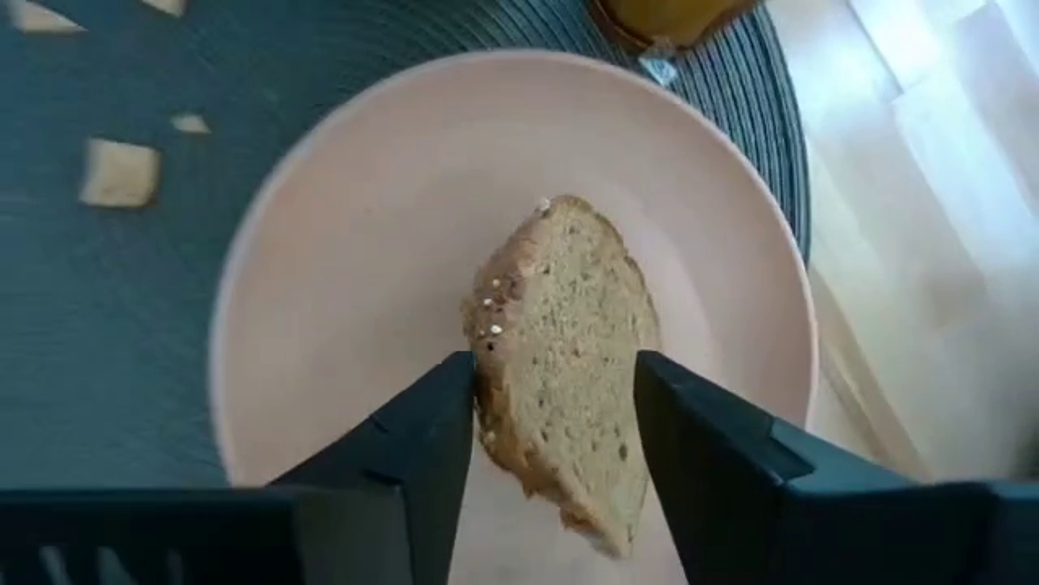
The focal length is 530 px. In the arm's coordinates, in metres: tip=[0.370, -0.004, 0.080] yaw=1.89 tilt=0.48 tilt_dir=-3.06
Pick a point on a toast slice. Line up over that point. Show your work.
Toast slice: at (559, 366)
Spot straight below the gripper: (562, 379)
Error right in the picture ~ 0.000 m
Error up in the picture ~ 0.003 m
Picture right, in the arm's axes = (cos(yaw), sin(yaw)) = (cos(1.89), sin(1.89)) = (-0.314, 0.949)
Picture up, in the arm's axes = (-sin(yaw), cos(yaw)) = (-0.949, -0.314)
Move = error right * picture right + error up * picture up = 0.000 * (-0.314, 0.949) + 0.003 * (-0.949, -0.314) = (-0.003, -0.001) m
Goal = tip + move = (0.370, -0.004) + (-0.003, -0.001) = (0.367, -0.005) m
Distance to move = sqrt((-0.003)**2 + (-0.001)**2) = 0.003 m
Lined up before moving (within 0.02 m)? 0.003 < 0.02, so yes
